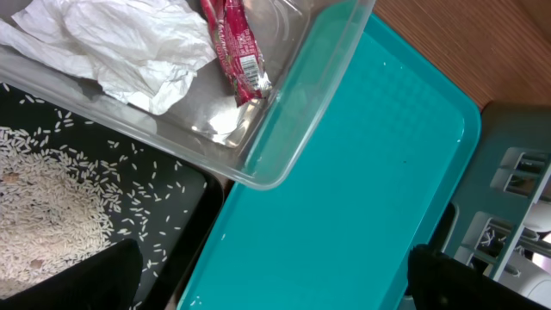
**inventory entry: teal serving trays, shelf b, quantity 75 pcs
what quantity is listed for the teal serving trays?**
the listed quantity is 75 pcs.

**Range to the black tray at (185,198)? Use a full sentence.**
Measured from the camera, the black tray at (185,198) is 0.277 m away.

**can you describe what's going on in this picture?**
it's a view from above of several containers on a brown wood-look surface. a clear bin holds a crumpled white tissue and a red packet, next to an empty teal tray and a black tray with white grains scattered on it. on the right there's part of a grey-green rack or basket with some white and metallic things in it.

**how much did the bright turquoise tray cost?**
i can't tell the price of the tray from a photo.

**Judging by depth only, is the tub at (284,146) nearer to the viewer than the teal tray at (344,189)? Reply YES or NO.**
YES

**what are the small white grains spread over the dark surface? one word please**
rice

**Check: the wrapper at (234,43) nearer than 0.6 m to camera? Reply YES or NO.**
YES

